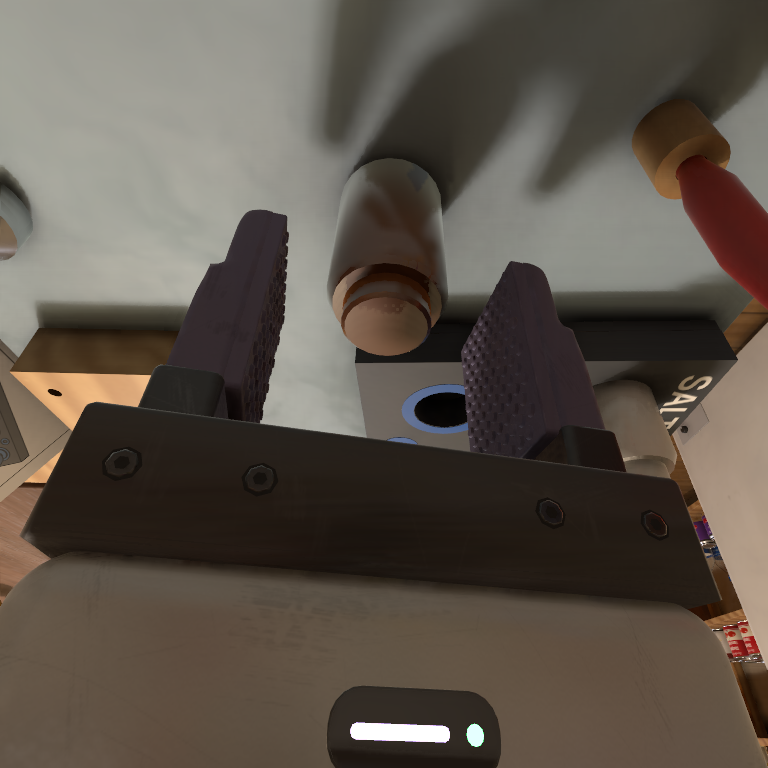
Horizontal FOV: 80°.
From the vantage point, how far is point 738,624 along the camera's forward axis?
1.659m

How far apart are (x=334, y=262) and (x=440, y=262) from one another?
1.12 inches

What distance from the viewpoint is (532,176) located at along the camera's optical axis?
0.145 metres

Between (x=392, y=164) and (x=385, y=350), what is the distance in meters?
0.058

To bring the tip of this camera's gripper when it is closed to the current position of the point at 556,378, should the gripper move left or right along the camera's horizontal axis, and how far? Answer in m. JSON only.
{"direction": "right", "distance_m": 0.035}

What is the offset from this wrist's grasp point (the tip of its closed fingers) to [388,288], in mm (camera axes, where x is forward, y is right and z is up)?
(-17, 0, -2)

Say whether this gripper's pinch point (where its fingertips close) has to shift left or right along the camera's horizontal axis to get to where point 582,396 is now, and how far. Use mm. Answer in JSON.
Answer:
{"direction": "right", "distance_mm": 40}

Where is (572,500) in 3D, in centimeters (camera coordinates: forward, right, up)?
(7.1, 2.9, -1.8)

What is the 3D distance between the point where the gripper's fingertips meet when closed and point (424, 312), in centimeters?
1.8

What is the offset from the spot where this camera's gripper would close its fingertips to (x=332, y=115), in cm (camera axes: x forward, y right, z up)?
(0.4, -1.6, 5.2)

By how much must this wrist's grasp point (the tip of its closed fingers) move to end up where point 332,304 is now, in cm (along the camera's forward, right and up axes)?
(-0.4, -1.5, -0.4)

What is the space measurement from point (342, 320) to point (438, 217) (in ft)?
0.150

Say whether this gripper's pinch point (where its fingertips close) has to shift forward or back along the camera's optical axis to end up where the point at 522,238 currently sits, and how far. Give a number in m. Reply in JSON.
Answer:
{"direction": "forward", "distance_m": 0.035}

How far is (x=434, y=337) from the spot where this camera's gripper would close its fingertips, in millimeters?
66

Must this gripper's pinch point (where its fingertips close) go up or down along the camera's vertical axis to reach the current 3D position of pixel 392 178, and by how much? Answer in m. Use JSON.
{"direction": "up", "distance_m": 0.034}

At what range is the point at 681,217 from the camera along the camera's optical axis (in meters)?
0.155

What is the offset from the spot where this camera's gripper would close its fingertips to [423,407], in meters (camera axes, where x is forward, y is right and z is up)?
(0.096, 0.019, -0.038)

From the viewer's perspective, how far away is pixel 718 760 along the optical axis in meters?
0.053

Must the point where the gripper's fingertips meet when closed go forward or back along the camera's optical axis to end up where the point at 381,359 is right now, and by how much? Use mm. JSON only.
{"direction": "forward", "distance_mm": 57}

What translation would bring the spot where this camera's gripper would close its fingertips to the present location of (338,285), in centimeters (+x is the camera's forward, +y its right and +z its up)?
(-1.0, -1.3, 0.0)
